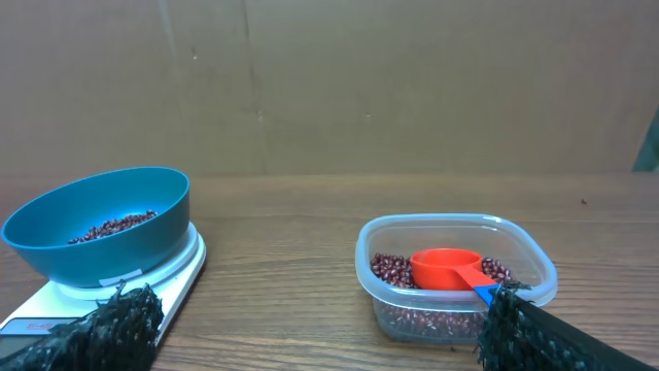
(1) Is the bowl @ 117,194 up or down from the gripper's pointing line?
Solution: down
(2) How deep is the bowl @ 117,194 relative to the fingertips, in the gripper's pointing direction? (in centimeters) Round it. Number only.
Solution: 30
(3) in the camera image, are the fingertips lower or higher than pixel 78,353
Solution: higher
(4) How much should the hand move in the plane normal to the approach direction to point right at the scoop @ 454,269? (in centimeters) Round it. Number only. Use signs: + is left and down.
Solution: [-11, 11]
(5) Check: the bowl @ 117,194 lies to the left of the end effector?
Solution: yes
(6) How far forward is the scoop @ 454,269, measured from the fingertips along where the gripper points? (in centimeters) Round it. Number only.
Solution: 15
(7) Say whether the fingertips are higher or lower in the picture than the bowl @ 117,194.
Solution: lower
